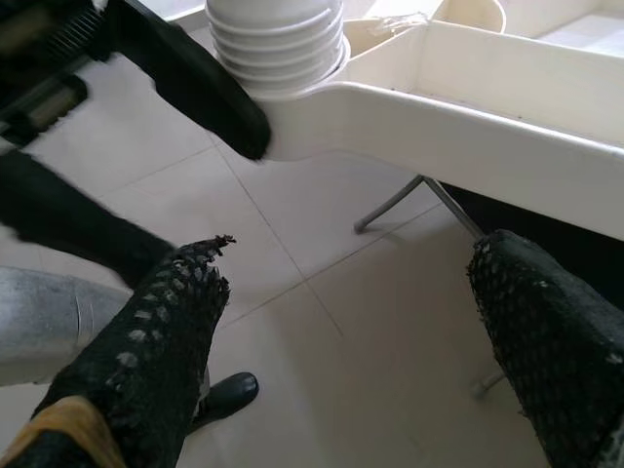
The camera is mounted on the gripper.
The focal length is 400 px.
[request] For this image, determine the depth of the point at (604,337). I need it in m.
[reply] 0.059 meters
[request] Which object has the greater depth, the point at (145,298) or the point at (354,316)?
[reply] The point at (354,316)
[request] Find the distance between the thin metal table leg at (393,202) and the camera. I need it in m.
[reply] 0.937 meters
[request] For the point at (311,327) and the point at (22,372), which is farther from the camera?
[reply] The point at (311,327)
[request] In this picture, how far from the camera is the point at (176,412) in m?
[reply] 0.070 meters
